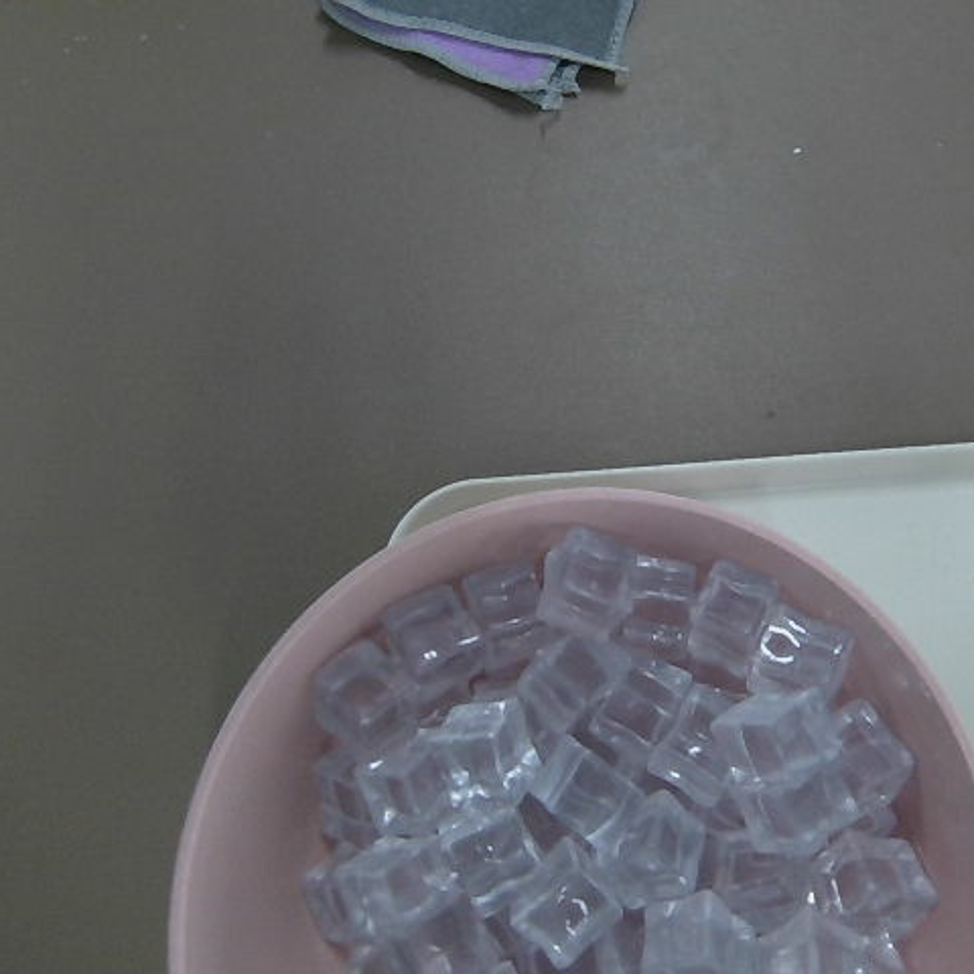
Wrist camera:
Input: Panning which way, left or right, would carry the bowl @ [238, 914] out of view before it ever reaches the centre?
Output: right
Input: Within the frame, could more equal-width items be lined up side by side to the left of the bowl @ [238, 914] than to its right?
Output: no
